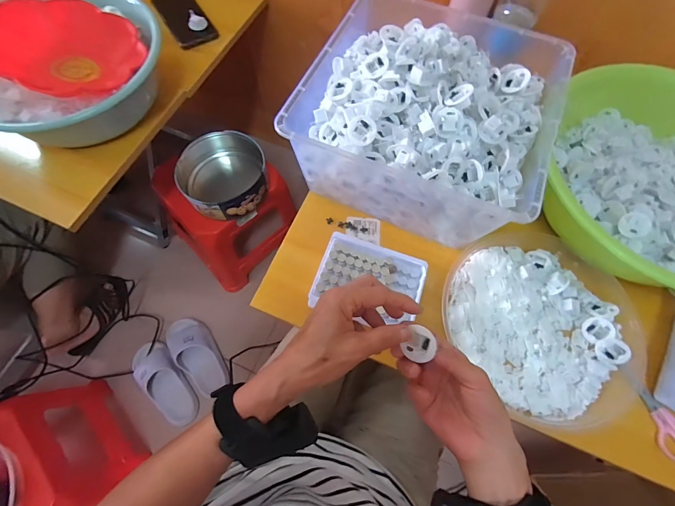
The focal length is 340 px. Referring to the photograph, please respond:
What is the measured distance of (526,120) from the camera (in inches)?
16.44

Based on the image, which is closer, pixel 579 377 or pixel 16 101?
pixel 579 377

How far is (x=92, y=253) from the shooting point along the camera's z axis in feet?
3.102

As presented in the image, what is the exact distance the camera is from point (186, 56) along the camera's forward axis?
61.8cm

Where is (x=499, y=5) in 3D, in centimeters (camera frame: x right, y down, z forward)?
(25.2, -38.8, 52.5)

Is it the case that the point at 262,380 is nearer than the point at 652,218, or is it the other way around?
the point at 262,380

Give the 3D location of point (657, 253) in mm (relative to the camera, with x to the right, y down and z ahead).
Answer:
(412, 0, 444)

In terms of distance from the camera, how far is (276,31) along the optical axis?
0.766m

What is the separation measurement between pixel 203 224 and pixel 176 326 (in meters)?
0.307

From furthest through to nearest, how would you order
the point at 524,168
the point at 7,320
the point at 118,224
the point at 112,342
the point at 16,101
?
1. the point at 118,224
2. the point at 112,342
3. the point at 7,320
4. the point at 16,101
5. the point at 524,168

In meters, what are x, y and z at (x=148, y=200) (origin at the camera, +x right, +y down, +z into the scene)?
(-0.659, -0.183, 1.150)

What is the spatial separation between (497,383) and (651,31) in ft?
1.980

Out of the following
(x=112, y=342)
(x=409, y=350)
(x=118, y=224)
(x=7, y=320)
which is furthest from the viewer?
(x=118, y=224)

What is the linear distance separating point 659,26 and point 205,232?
0.881 meters

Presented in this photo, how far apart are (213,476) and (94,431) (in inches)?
26.30

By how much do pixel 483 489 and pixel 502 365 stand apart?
0.522 ft

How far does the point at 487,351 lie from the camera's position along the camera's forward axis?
42.1 cm

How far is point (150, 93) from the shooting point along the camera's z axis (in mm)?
567

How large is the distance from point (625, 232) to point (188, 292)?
38.88 inches

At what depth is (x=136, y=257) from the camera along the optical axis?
104.7 centimetres

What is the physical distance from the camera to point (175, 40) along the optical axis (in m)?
0.625

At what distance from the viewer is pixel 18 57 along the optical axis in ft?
1.495

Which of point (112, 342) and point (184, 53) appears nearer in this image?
point (184, 53)
